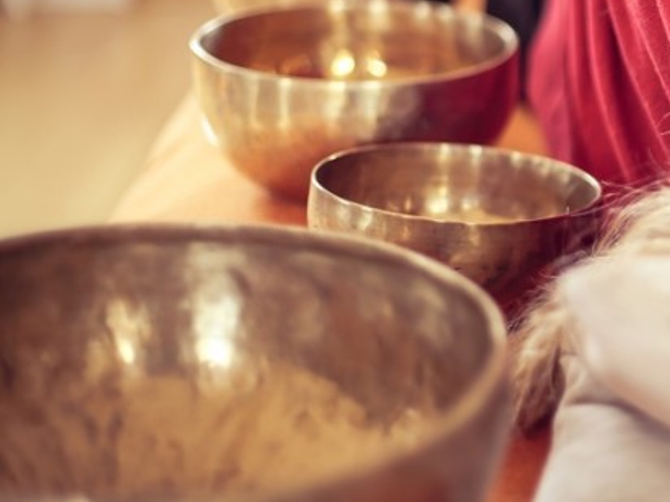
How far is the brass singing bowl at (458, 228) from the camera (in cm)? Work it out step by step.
Edges: (336, 154), (562, 256)
Physical span: about 13.2 cm
Apparent span = sqrt((562 - 336)^2 + (256 - 154)^2) = 248 px
Focal length: about 3340 px
Depth = focal length * physical span / apparent span = 3340 * 13.2 / 248 = 177.8 cm
